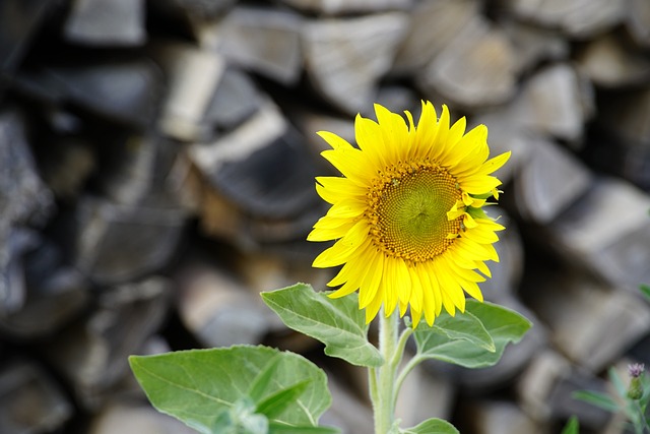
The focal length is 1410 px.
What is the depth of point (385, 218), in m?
1.097
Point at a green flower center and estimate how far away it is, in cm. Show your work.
Position in the image: (413, 211)
Edges: (404, 258), (423, 164)
Apparent size = √((423 - 404)² + (258 - 164)²) = 96 px
Actual size ≈ 7.4 cm
Distance = focal length × actual size / apparent size = 1410 × 7.4 / 96 = 108.7 cm
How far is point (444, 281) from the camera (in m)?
1.066
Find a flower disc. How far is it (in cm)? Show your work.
Position in the image: (409, 212)
Edges: (401, 314), (424, 103)
Apparent size = √((424 - 401)² + (314 - 103)²) = 212 px
Actual size ≈ 16.0 cm
Distance = focal length × actual size / apparent size = 1410 × 16.0 / 212 = 106.4 cm
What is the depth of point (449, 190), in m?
1.094
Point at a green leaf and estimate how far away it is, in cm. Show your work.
Position in the image: (326, 321)
Edges: (262, 293), (383, 362)
Apparent size = √((383 - 262)² + (362 - 293)²) = 139 px
Actual size ≈ 10.6 cm
Distance = focal length × actual size / apparent size = 1410 × 10.6 / 139 = 107.5 cm
